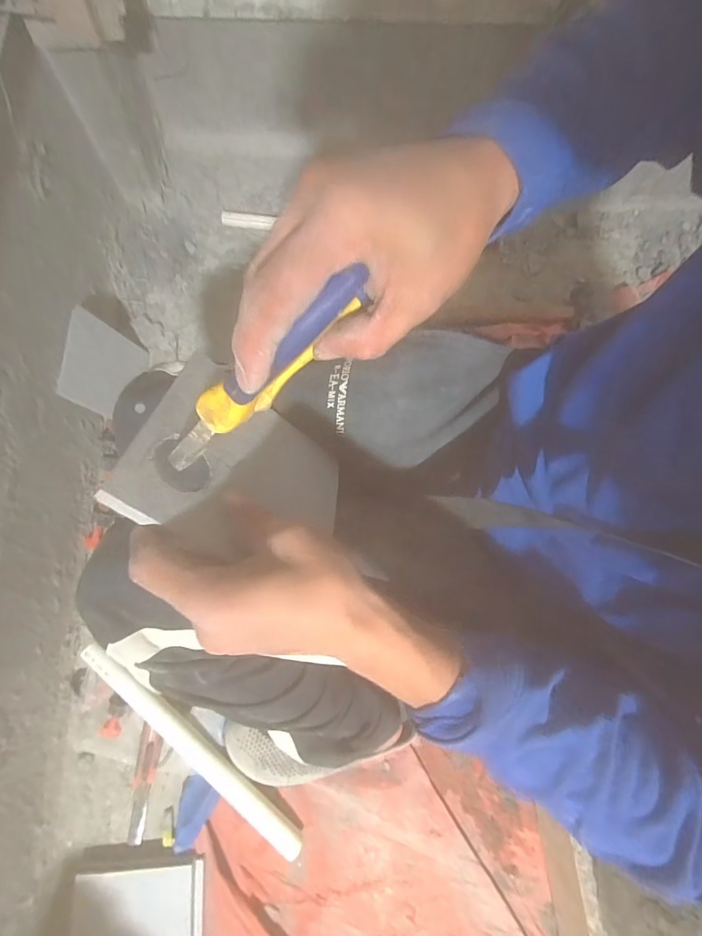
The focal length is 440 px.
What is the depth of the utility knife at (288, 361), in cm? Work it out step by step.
Edge pixels: (167, 460), (369, 279)
Actual span across the line of sight ≈ 13.0 cm
Span in the image = √((369 - 167)² + (460 - 279)²) = 271 px
Distance = focal length × actual span / span in the image = 440 × 13.0 / 271 = 21.1 cm
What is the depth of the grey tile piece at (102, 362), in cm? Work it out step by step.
Edge pixels: (70, 316), (147, 369)
Actual span across the line of sight ≈ 15.4 cm
Span in the image = √((147 - 70)² + (369 - 316)²) = 93 px
Distance = focal length × actual span / span in the image = 440 × 15.4 / 93 = 72.9 cm
